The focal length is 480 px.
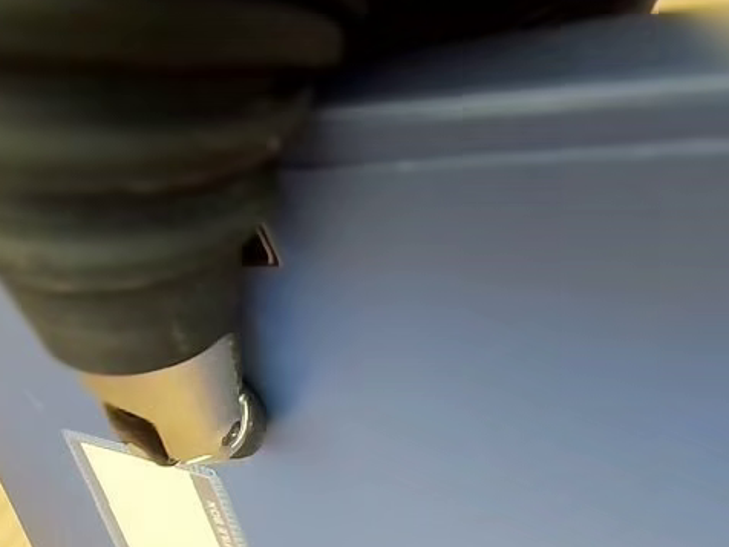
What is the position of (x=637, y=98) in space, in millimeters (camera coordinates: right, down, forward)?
(35, -23, 67)

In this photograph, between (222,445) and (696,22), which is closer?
(696,22)

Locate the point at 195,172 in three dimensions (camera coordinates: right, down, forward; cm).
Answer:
(-2.5, -1.5, 7.3)

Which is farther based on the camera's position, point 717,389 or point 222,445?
point 222,445

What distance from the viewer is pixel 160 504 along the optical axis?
130 millimetres

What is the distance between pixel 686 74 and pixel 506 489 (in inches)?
2.94

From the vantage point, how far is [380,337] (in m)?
0.091

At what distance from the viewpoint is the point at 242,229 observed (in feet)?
0.273

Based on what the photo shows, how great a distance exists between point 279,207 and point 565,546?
8.7cm

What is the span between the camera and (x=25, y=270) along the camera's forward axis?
2.94 inches

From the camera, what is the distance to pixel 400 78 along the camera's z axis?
0.268 feet

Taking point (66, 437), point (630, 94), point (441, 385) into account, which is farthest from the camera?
point (66, 437)

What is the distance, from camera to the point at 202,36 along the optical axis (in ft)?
0.213

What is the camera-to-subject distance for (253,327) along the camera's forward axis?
9.7cm

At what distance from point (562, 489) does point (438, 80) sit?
76mm

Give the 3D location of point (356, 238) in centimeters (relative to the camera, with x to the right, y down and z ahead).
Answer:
(-0.2, -0.6, 8.6)

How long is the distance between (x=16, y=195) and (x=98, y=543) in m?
0.138

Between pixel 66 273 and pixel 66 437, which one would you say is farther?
pixel 66 437

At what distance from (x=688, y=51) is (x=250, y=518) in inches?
5.12

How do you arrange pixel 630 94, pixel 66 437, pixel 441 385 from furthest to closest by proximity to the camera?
pixel 66 437, pixel 441 385, pixel 630 94

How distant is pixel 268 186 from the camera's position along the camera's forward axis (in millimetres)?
84

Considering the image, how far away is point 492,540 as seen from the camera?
0.101 meters
